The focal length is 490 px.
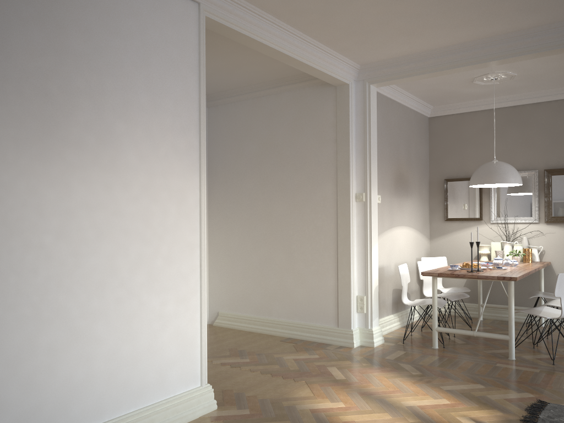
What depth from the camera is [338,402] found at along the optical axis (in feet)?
10.9

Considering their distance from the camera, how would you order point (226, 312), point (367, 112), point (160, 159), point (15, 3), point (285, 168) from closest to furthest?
1. point (15, 3)
2. point (160, 159)
3. point (367, 112)
4. point (285, 168)
5. point (226, 312)

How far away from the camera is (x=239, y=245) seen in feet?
18.8

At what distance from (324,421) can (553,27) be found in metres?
3.45

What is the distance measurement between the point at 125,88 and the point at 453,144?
4.92 metres

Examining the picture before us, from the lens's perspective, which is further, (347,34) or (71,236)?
(347,34)

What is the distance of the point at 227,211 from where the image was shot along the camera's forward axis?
583 cm

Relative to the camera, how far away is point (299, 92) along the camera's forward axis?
206 inches

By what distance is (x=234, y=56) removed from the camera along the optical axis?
455 cm

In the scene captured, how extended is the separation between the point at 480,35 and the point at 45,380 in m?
4.02

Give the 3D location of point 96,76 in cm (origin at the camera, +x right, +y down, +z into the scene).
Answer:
(-98, -76, 259)

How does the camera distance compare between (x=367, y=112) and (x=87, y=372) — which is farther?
(x=367, y=112)

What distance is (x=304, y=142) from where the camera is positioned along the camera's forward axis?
5.19 metres

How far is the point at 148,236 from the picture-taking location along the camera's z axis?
2853 mm

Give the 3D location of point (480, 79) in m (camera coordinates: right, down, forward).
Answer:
(2.16, -1.53, 5.32)

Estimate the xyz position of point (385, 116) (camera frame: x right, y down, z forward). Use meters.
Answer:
(1.17, -1.17, 5.54)

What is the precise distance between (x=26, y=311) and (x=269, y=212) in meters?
3.39

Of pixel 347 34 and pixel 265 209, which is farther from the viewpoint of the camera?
pixel 265 209

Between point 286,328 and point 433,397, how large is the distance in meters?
2.13

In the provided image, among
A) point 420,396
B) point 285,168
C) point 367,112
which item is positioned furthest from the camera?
point 285,168

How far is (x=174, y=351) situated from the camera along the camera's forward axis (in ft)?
9.84

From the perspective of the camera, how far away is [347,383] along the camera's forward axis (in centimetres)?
374

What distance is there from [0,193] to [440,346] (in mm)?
4097
